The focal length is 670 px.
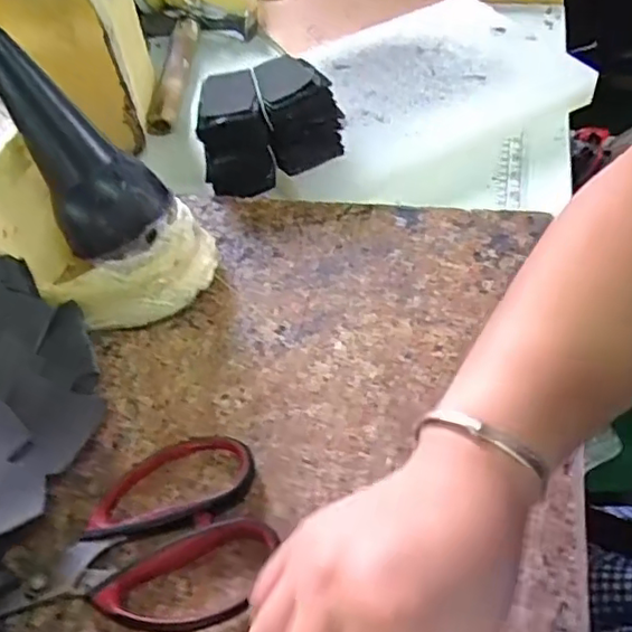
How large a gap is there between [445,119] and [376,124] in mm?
61

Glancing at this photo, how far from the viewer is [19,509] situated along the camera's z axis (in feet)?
1.080

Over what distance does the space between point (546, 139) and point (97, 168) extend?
1.279ft

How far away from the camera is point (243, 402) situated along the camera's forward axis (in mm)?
402

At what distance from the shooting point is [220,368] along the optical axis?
16.47 inches

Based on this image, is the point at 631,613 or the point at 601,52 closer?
the point at 631,613

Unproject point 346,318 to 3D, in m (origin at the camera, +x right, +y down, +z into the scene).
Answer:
(0.020, 0.001, 0.435)

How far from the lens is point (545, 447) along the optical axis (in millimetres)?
267

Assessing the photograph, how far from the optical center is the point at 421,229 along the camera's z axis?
18.90 inches

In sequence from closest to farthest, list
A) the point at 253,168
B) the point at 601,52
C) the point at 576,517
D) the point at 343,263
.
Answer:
the point at 576,517, the point at 343,263, the point at 253,168, the point at 601,52

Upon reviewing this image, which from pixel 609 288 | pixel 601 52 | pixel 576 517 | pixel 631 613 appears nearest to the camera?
pixel 609 288

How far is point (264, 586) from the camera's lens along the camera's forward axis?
25.9 cm

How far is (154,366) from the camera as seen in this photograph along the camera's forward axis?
42.3 cm

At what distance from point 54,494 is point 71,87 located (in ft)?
1.162

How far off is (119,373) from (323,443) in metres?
0.139

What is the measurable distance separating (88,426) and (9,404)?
4.8 centimetres

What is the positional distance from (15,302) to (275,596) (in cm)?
25.7

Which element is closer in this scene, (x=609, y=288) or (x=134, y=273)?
(x=609, y=288)

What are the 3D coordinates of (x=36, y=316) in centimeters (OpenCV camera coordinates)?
(-17.0, 0.0, 41.0)

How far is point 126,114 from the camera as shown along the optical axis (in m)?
0.579

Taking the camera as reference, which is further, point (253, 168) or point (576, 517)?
point (253, 168)

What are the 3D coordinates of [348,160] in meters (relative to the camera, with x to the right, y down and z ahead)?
(0.027, -0.127, 0.547)

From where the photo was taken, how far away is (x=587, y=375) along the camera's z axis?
0.912 feet
